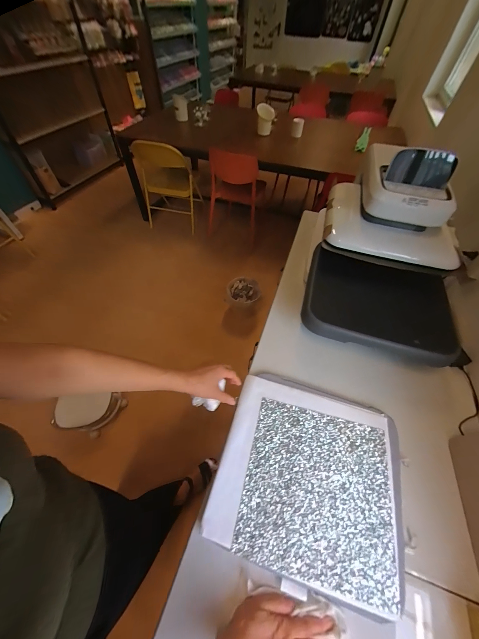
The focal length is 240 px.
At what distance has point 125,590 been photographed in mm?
439

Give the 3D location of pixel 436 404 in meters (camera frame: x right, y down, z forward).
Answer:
(0.510, 0.221, 0.610)

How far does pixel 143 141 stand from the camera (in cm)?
170.5

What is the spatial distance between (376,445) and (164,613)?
51.0 centimetres

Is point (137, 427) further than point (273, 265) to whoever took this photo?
No

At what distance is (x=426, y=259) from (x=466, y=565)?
696 mm

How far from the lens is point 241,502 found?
0.48 metres

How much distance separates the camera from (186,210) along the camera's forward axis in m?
2.18

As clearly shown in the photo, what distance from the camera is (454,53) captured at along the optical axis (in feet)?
5.53

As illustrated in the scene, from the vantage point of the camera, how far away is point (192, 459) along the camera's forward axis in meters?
1.24

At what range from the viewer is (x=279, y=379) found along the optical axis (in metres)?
0.64

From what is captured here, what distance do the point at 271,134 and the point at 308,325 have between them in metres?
2.00

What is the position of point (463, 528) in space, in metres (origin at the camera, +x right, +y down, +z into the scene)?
(0.473, 0.442, 0.497)

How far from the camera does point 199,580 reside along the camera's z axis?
425 mm

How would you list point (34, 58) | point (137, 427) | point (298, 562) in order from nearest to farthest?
point (298, 562) → point (137, 427) → point (34, 58)

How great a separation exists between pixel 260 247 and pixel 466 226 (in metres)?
1.35

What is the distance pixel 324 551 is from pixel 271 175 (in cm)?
221.7

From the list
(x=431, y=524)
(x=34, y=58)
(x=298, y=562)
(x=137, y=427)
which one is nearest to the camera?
(x=298, y=562)

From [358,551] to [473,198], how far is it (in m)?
1.39

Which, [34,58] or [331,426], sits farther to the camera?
[34,58]

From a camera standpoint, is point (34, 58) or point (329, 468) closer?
point (329, 468)

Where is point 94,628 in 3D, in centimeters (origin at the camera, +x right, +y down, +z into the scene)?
(-21.7, 46.3, 35.3)

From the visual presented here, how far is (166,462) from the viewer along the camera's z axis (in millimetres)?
1239
